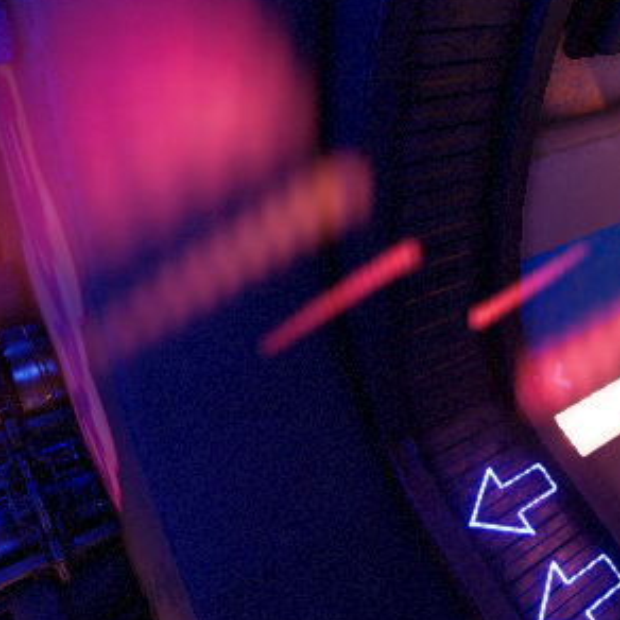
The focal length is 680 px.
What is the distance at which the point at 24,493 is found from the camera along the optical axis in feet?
39.2

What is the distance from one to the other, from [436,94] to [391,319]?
2.63 m

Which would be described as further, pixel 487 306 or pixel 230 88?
pixel 487 306

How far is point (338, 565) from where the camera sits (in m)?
7.90

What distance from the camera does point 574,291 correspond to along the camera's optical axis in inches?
402

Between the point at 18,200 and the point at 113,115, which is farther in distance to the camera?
the point at 18,200

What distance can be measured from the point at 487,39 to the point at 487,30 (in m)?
0.10

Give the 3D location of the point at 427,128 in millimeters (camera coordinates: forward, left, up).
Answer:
(7378, -1326, 2018)

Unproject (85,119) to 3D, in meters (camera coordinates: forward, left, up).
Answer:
(6.19, 1.82, 1.61)

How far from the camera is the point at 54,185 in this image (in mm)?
6861

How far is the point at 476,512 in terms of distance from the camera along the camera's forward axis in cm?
841

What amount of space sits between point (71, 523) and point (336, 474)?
210 inches

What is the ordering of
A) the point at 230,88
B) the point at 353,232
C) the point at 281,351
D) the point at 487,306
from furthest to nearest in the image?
the point at 487,306
the point at 281,351
the point at 353,232
the point at 230,88

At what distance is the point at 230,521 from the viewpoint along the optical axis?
7775mm

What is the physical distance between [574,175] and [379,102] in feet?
13.7

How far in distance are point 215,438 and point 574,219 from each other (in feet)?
19.6

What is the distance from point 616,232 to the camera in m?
10.3

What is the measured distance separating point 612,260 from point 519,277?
106 inches

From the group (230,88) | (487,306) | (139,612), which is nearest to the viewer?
(230,88)

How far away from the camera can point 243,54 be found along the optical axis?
21.2ft

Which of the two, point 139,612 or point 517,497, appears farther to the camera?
point 139,612

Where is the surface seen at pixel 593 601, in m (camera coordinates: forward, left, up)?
(7.92, -3.48, -3.59)

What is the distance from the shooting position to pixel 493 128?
7871 mm
